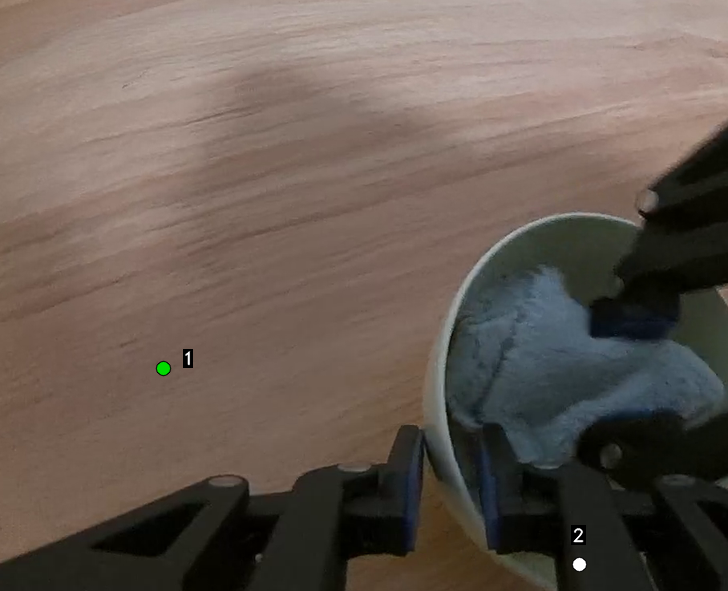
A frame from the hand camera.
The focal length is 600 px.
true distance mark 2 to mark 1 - 15.6 centimeters
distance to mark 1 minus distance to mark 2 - 12.6 centimeters
